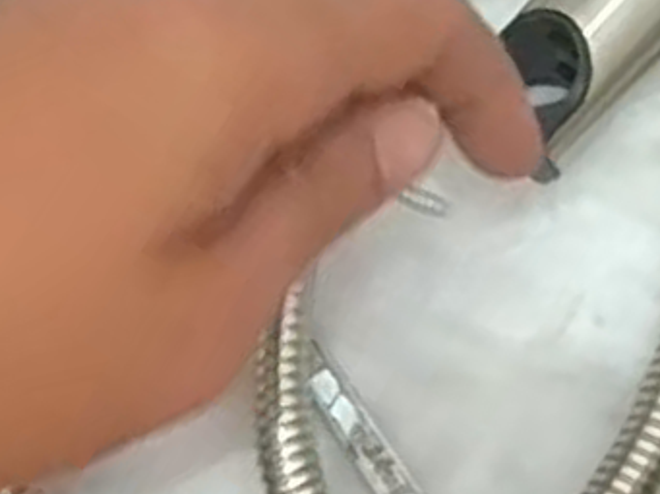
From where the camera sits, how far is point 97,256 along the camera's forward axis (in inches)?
7.20

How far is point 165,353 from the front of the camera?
0.634 feet

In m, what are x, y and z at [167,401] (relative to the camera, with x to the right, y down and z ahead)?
(-0.024, 0.023, 0.197)

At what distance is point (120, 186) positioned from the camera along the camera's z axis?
182mm

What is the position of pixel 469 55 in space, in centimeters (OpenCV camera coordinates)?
(2.5, -3.4, 23.3)

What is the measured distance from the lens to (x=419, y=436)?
0.30m

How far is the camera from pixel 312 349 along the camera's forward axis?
0.29 meters

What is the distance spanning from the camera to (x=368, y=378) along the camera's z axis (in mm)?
300

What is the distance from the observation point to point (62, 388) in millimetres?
190

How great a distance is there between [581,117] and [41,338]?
0.15 metres

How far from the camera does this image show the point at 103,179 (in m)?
0.18

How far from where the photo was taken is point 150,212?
0.18 m

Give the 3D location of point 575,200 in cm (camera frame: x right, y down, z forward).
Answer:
(5.8, -1.1, 31.0)

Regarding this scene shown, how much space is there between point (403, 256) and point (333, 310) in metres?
0.02
